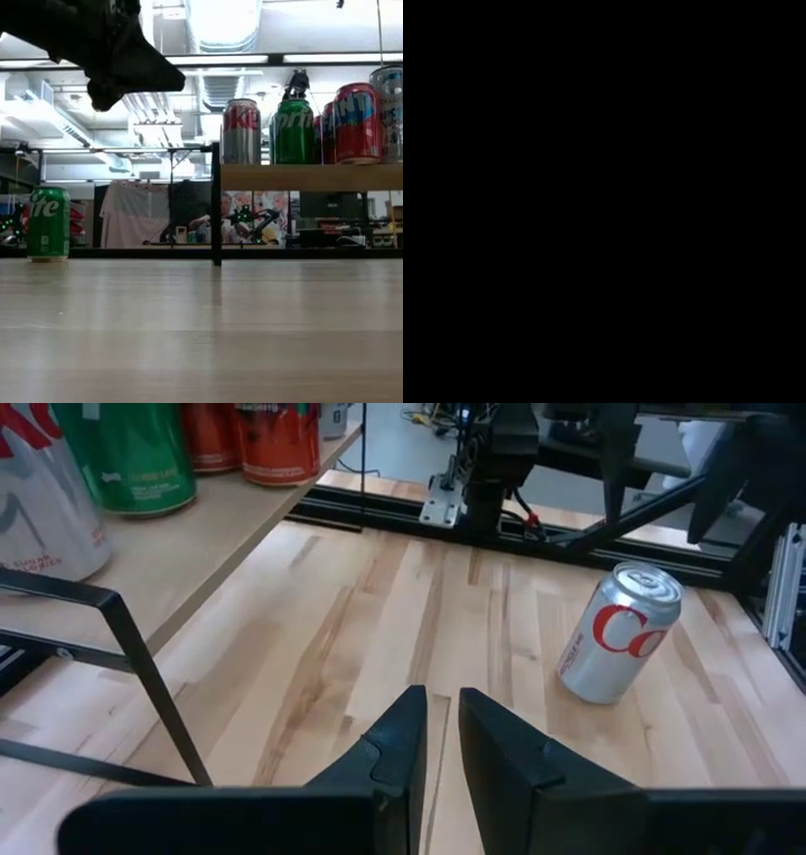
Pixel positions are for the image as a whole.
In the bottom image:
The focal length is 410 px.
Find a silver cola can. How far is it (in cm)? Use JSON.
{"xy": [619, 635], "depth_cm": 33.0}
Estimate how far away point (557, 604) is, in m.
0.497
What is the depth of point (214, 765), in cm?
30.3
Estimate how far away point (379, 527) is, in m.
0.585
